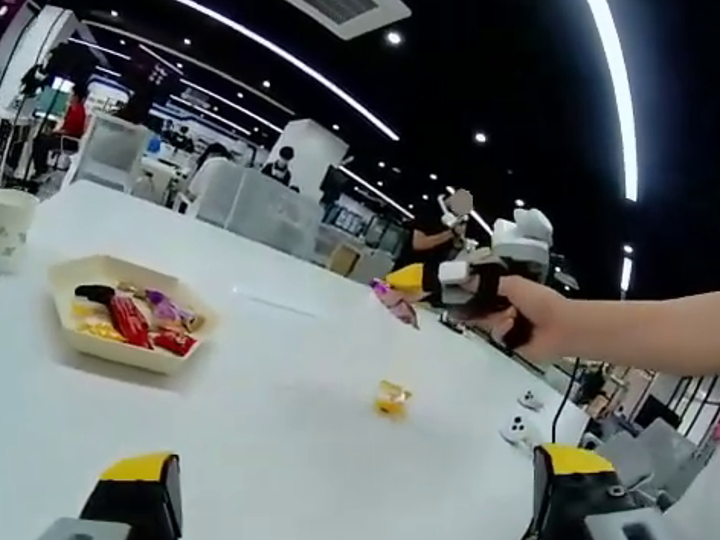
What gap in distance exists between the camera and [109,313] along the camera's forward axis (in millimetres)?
248

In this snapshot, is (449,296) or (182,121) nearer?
(449,296)

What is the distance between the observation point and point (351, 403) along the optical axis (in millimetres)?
400

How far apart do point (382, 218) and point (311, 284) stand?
4.506 metres

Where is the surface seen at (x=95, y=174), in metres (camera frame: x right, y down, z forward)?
(-1.640, -0.658, 1.448)

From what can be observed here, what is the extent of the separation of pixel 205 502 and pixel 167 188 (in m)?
2.737

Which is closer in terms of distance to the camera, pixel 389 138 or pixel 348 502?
pixel 348 502

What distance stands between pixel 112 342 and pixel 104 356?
0.83 inches

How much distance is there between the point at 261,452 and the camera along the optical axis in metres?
0.231

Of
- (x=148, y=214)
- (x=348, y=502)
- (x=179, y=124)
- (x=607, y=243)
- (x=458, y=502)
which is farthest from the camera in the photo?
(x=179, y=124)

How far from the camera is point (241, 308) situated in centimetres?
51.7

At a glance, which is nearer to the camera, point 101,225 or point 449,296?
point 449,296

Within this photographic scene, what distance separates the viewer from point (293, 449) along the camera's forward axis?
0.257 meters

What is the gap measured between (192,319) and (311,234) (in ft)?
3.671

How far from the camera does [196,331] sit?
0.341 m

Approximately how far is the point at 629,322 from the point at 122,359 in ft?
1.538

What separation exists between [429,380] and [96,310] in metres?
0.626

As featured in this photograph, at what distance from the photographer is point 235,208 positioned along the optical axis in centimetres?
114.8

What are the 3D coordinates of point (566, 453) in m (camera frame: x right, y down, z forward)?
(0.072, 0.060, 0.080)

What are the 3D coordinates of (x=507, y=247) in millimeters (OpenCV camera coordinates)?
(161, -27, 327)

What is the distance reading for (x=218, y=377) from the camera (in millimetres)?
301

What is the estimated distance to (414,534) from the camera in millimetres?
206

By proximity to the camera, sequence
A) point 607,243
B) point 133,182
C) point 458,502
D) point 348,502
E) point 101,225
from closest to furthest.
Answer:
point 348,502, point 458,502, point 101,225, point 133,182, point 607,243
